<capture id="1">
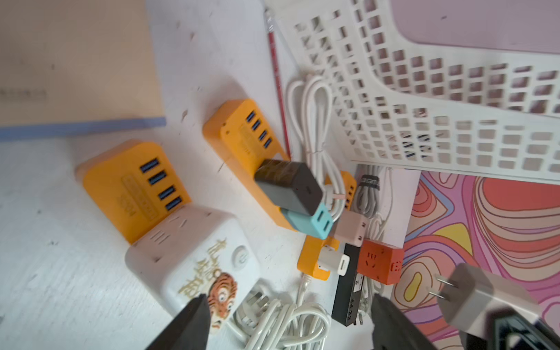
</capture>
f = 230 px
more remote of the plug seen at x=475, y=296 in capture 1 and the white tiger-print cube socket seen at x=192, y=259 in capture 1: The plug
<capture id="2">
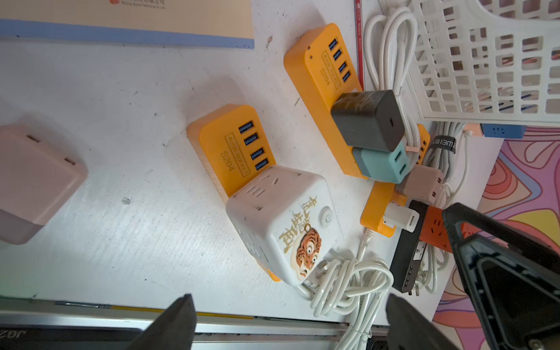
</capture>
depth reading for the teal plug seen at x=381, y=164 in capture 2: 228mm
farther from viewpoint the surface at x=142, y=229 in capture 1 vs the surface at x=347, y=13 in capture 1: The surface at x=347, y=13 in capture 1
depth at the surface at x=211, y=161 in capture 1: 230mm
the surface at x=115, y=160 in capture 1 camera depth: 155mm
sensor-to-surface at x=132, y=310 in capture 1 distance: 193mm
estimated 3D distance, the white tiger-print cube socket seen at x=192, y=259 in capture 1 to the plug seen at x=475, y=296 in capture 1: 191mm
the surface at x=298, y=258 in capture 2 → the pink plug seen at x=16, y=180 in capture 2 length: 155mm
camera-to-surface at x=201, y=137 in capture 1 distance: 219mm
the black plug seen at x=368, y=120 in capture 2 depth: 196mm
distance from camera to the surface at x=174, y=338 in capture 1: 75mm
